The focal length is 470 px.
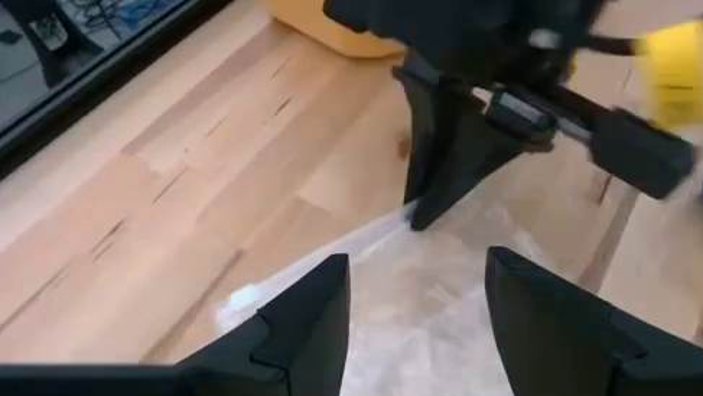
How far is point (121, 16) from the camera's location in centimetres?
197.9

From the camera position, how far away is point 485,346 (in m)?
0.230

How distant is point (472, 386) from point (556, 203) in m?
0.120

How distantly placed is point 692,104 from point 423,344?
0.511 ft

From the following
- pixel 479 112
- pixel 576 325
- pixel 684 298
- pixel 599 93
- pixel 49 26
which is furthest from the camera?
pixel 49 26

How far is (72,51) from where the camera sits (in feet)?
6.128

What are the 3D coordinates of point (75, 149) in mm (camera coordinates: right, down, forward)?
(-195, -34, 339)

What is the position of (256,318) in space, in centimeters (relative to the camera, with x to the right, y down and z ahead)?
(-1.5, 1.9, 7.3)

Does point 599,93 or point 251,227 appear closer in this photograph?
point 251,227

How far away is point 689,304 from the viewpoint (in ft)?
0.753

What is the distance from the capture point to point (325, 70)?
1.178ft

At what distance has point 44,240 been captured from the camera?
0.297m

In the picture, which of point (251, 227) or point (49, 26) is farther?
point (49, 26)

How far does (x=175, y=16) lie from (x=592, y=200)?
344mm

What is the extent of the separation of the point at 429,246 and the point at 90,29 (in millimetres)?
2134

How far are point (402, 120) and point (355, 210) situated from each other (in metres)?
0.078

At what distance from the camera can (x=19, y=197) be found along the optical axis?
319 mm

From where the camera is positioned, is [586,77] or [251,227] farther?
[586,77]

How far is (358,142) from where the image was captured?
1.033ft

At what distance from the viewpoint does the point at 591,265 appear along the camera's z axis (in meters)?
0.248

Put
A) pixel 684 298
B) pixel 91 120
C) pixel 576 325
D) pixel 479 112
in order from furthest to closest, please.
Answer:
1. pixel 91 120
2. pixel 684 298
3. pixel 479 112
4. pixel 576 325

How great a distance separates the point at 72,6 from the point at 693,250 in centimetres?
243.3

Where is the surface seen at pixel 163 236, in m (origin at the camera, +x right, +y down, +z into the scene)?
(-0.113, 0.023, 0.289)
